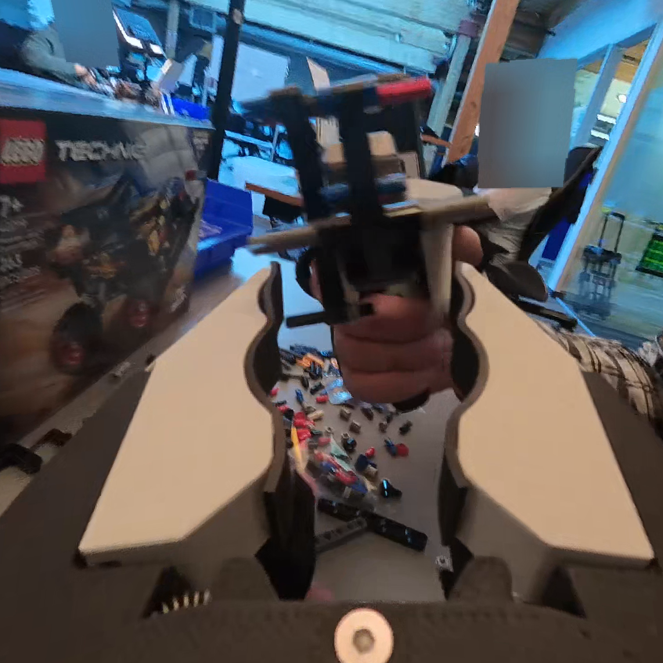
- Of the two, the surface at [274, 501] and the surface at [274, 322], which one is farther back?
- the surface at [274, 322]
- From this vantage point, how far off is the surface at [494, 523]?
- 6.5 cm
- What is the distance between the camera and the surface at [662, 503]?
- 6.4 cm
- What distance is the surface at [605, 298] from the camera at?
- 394.7 cm
